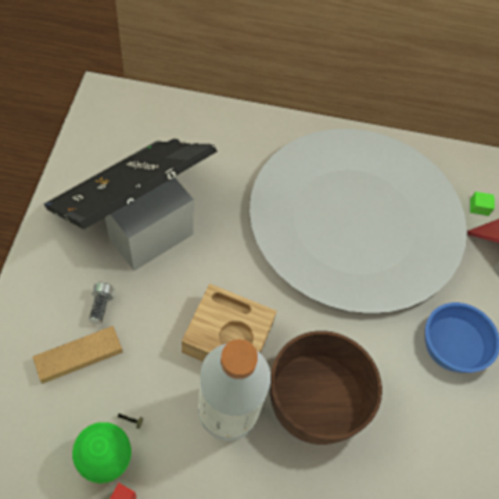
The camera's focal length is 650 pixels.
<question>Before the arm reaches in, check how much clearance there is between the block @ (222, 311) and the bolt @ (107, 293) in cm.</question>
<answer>9.2</answer>
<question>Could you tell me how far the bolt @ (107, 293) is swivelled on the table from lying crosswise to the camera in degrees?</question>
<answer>82</answer>
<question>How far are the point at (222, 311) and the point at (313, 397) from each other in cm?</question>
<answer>13.0</answer>
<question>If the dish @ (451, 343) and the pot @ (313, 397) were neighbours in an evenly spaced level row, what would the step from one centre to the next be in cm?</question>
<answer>16.6</answer>
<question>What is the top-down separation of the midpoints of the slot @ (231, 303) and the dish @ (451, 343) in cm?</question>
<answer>24.7</answer>
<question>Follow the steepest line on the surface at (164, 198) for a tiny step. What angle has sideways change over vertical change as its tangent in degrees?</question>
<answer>90</answer>
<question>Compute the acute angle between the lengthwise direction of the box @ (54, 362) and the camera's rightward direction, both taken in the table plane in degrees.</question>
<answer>25</answer>
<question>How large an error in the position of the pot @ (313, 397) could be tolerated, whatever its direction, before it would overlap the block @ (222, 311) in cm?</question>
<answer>1.8</answer>
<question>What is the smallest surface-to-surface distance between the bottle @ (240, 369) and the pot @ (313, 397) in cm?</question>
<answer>0.9</answer>
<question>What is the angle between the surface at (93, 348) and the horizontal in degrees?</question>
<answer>0</answer>
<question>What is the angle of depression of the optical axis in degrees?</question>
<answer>61</answer>
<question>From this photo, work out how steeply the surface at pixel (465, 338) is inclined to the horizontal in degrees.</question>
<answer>0</answer>
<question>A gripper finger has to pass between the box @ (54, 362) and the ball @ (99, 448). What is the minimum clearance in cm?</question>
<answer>7.0</answer>
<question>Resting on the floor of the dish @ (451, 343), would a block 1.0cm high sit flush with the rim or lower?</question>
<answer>yes</answer>
